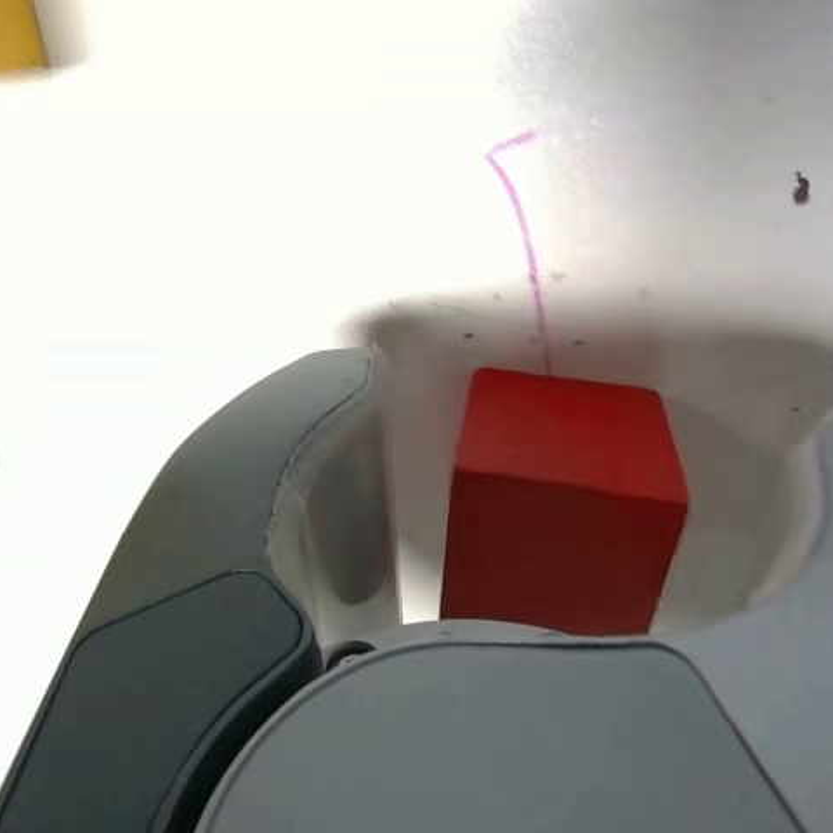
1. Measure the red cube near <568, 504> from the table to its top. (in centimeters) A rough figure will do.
roughly 4 centimetres
